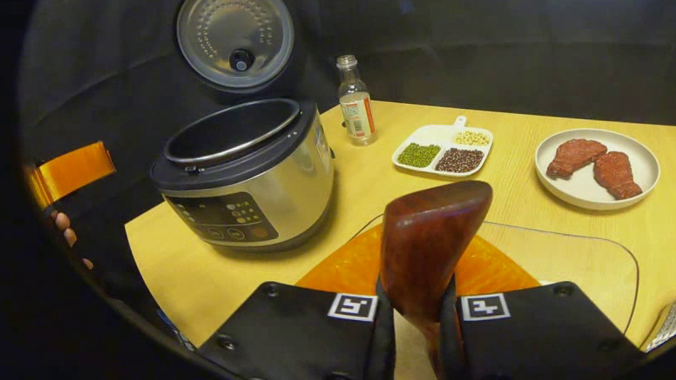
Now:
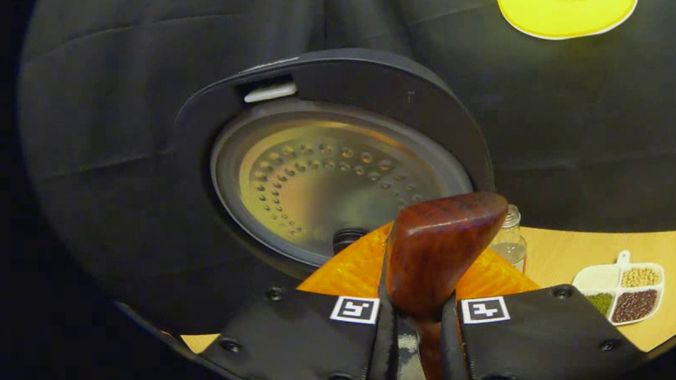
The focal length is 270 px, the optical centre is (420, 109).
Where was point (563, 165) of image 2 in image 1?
[419, 49]
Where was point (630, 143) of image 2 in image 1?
[470, 31]
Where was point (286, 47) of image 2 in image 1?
out of view
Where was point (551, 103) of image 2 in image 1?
[406, 2]
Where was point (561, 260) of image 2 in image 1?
[414, 120]
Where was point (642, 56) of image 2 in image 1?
out of view
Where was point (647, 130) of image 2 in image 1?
[484, 21]
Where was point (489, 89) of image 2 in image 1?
out of view
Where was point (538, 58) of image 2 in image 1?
out of view
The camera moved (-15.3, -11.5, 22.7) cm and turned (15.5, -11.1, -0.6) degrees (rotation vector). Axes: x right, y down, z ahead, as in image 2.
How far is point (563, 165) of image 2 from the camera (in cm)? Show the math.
In image 1: (419, 49)
Lens distortion: too large to triangulate
Depth by eye: about 48.3 cm
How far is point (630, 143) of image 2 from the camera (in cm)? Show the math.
In image 1: (470, 31)
Lens distortion: too large to triangulate
Depth by eye: about 39.5 cm
